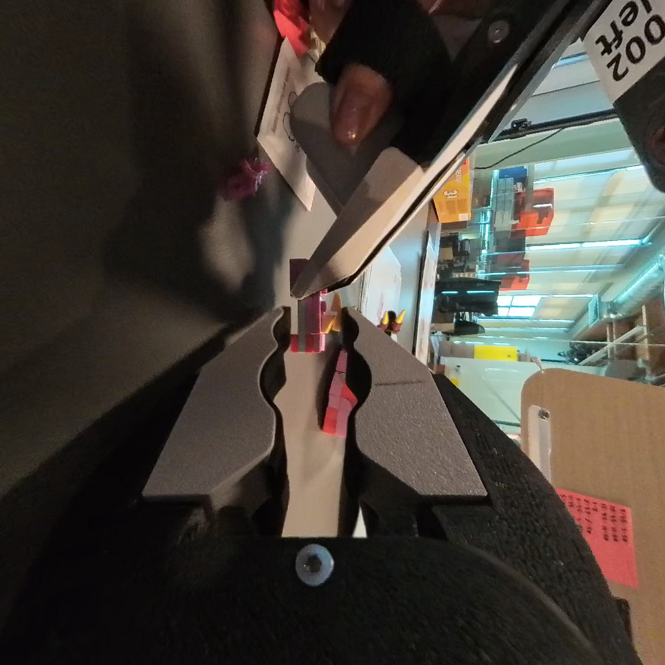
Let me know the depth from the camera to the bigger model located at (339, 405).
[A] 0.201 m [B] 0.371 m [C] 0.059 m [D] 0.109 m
A
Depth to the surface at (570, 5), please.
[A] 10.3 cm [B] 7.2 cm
A
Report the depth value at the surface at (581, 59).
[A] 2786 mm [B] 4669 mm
A
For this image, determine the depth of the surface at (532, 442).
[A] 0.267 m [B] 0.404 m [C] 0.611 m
B
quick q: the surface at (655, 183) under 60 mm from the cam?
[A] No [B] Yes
A
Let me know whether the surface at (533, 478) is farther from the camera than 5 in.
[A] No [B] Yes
A
